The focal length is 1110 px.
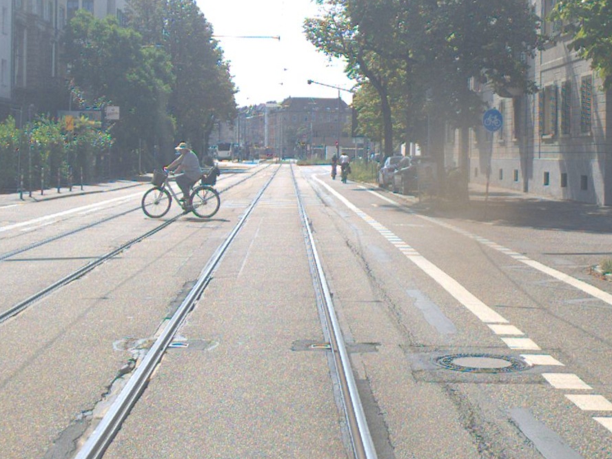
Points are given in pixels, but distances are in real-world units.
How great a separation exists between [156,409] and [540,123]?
118 ft

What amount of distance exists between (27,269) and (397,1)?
27.7 metres

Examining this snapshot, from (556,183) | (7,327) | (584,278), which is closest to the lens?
(7,327)

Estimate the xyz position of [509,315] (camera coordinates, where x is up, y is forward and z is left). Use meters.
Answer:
(-0.79, 10.72, -1.96)

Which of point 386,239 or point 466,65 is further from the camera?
point 466,65

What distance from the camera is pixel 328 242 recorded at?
64.0ft

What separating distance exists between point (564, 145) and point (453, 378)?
3107cm

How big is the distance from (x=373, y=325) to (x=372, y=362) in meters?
1.68

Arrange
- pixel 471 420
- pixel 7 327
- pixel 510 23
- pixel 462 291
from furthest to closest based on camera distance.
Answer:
pixel 510 23
pixel 462 291
pixel 7 327
pixel 471 420

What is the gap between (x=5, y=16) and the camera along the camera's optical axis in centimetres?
6472

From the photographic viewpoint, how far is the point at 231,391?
738cm

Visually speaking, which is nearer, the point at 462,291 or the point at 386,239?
the point at 462,291

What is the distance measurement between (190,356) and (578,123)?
96.0ft

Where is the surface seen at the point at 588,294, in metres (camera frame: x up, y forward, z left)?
(-0.72, 12.92, -3.29)

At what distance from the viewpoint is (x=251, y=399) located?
719 cm

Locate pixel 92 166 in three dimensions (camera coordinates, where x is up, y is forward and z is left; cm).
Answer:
(316, 5834, 1116)

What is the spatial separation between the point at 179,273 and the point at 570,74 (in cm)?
2538

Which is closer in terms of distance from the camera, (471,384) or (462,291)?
(471,384)

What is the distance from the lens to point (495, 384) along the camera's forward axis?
7.69 m

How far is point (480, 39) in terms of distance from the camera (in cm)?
3255

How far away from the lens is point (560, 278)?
48.2ft

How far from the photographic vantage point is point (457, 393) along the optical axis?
7.43 metres

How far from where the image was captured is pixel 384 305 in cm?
1146
